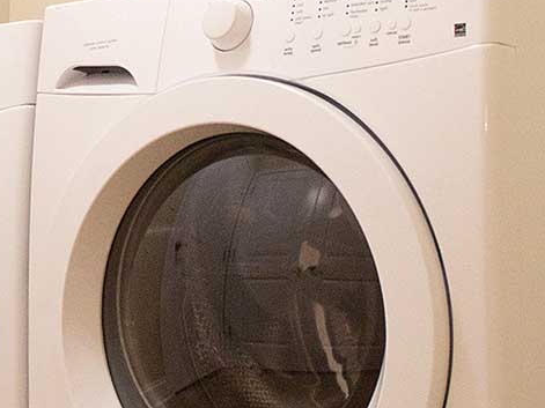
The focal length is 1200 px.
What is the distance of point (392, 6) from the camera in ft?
3.80

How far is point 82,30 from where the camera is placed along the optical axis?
4.54 ft

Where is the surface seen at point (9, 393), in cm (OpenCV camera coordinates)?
(-31, 22, 140)

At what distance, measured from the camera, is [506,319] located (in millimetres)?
1092

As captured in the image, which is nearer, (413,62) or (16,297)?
(413,62)

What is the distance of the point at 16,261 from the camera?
4.67 feet

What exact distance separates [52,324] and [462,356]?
0.49 metres

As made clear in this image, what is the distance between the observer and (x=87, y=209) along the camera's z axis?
131 cm

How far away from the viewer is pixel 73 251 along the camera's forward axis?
4.33ft

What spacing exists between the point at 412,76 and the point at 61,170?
446 millimetres

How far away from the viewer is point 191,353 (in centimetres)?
129

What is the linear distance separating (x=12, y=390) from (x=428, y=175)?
1.93ft

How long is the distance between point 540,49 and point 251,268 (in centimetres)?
36

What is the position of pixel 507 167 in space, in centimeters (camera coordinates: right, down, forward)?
(21, -3, 111)

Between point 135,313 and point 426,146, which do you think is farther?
point 135,313

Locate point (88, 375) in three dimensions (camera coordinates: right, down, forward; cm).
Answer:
(-20, 19, 132)

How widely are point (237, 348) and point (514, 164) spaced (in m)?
0.35

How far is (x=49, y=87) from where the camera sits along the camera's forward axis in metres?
1.40

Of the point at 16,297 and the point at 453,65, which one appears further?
the point at 16,297

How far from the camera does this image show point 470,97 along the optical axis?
1.10 meters

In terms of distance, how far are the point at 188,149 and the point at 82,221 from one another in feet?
0.47
